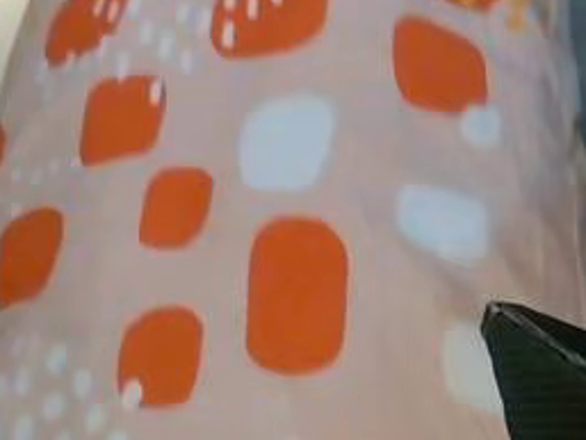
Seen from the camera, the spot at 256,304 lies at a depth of 35.2 cm.
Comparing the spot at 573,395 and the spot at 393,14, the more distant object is the spot at 393,14.
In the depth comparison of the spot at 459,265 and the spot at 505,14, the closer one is the spot at 459,265.
